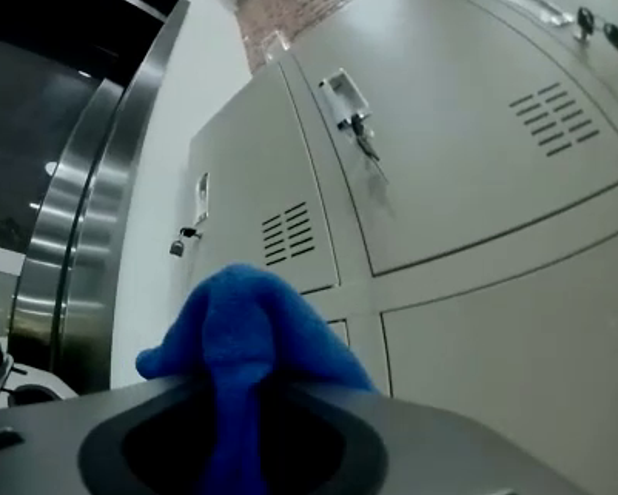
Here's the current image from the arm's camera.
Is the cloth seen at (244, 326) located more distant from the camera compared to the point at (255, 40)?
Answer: No
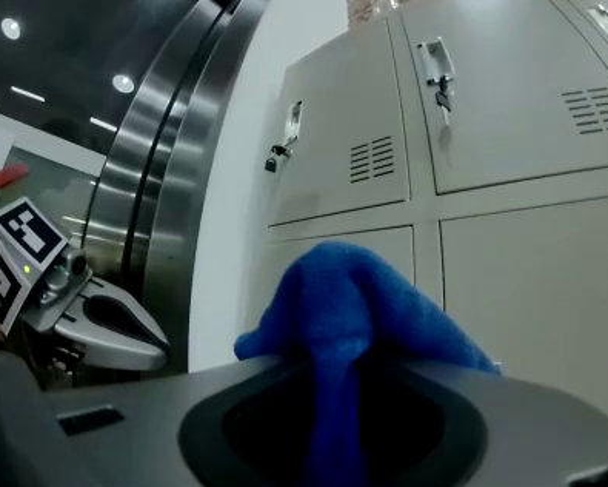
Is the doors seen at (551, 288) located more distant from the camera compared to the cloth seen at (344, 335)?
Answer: Yes
